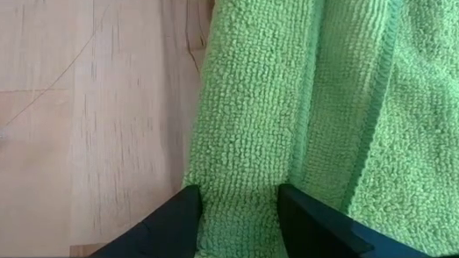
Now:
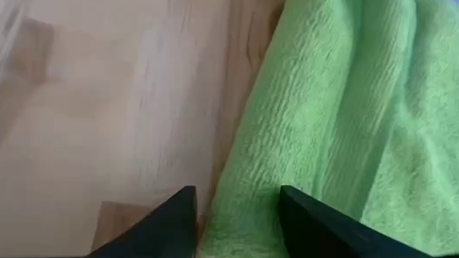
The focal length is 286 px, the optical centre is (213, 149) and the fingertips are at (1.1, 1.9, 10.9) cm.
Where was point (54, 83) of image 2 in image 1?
[4, 146]
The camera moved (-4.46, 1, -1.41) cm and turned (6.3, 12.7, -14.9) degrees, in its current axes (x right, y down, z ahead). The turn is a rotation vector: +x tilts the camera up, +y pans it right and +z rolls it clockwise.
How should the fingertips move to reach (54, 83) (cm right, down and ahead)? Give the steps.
Same point in image 1: (4, 146)
Lens distortion: small
Without the rotation = (4, 146) rotated by (-6.3, -12.7, 14.9) degrees = (-106, 105)
Disparity in x = -106 - 54 = -160 px
Pixels from centre = -106 - 213 = -319 px
Depth = (focal length * move right - pixels from centre * move ahead) / disparity = (286 * (-4.46) - (-319) * (-1.41)) / (-160) = (-1275.56 - 449.79) / (-160) = -1725.35 / (-160) = 10.8 cm
Right of the camera = (x - centre x) * depth / focal length = (54 - 213) * 10.8 / 286 = -6.0 cm
Down from the camera = (y - centre y) * depth / focal length = (83 - 149) * 10.8 / 286 = -2.5 cm
From the fingertips = (right, down, depth) - fingertips = (-6.0, -2.5, 10.8) - (1.1, 1.9, 10.9) = (-7.1, -4.4, -0.1) cm
Would closing now pinch that exact spot? no
